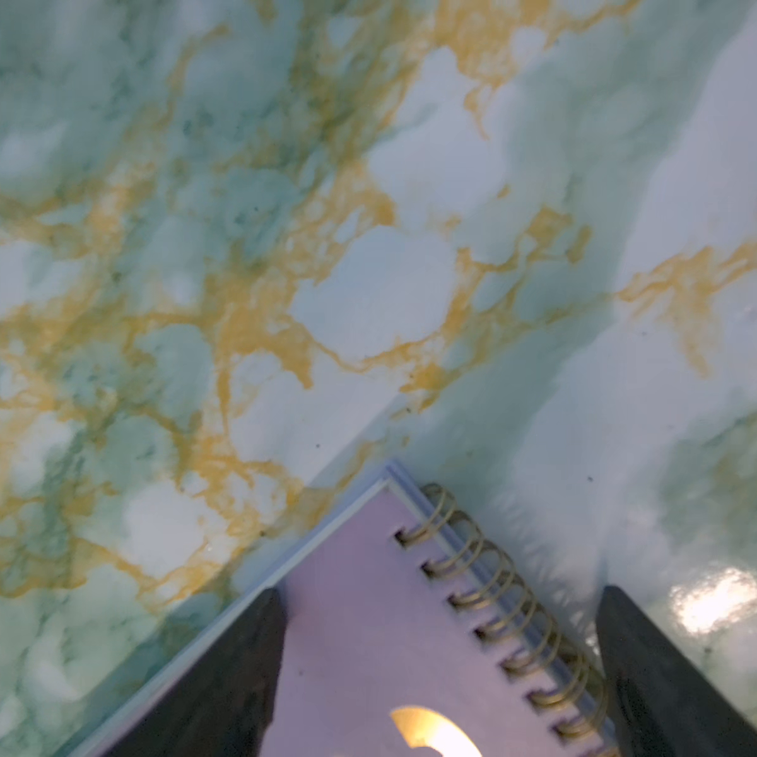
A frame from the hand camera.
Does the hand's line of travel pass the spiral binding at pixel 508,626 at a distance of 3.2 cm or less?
yes
